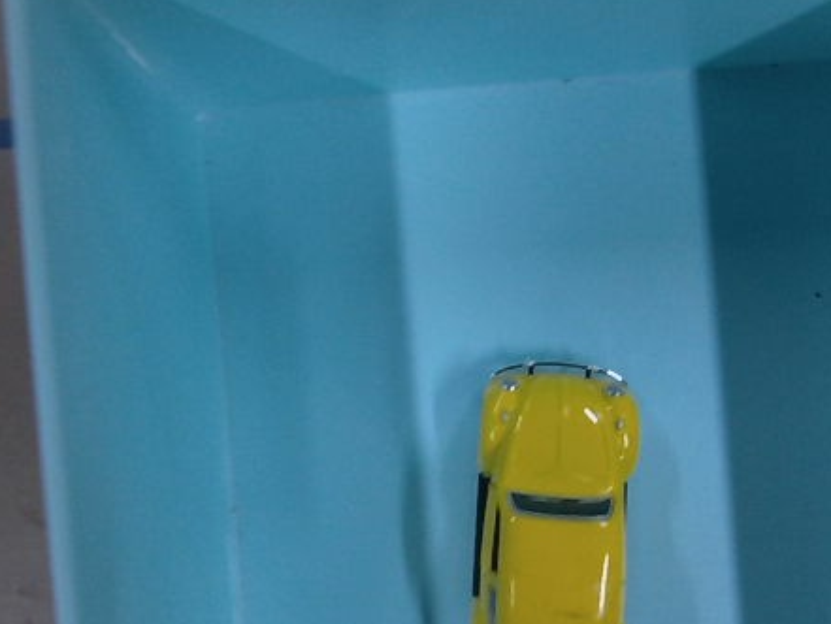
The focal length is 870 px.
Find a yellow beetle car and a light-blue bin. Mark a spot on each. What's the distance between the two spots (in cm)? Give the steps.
Yellow beetle car: pixel (556, 421), depth ≈ 25.3 cm
Light-blue bin: pixel (368, 159), depth ≈ 28.2 cm
Offset across the image ≈ 10.1 cm
Depth offset = 28.2 − 25.3 = 2.9 cm
Total distance = √(offset across the image² + depth offset²) = √(10.1² + 2.9²) = 10.5 cm
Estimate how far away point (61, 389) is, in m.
0.183
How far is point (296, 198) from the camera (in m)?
0.282
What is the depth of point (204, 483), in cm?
25.7
